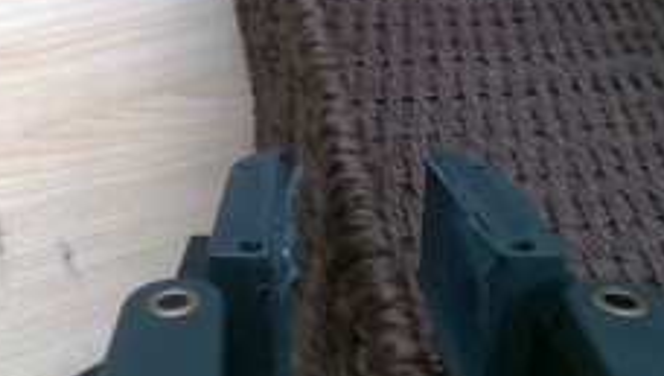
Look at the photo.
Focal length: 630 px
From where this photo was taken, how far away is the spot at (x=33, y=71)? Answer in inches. Roughly 11 in
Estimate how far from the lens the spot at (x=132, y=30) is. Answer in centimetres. Roughly 30 cm
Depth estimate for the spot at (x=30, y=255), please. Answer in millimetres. Roughly 216 mm
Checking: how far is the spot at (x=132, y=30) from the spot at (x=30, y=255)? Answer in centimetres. Roughly 13 cm
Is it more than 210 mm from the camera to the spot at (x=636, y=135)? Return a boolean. True
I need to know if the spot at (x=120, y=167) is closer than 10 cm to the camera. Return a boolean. False
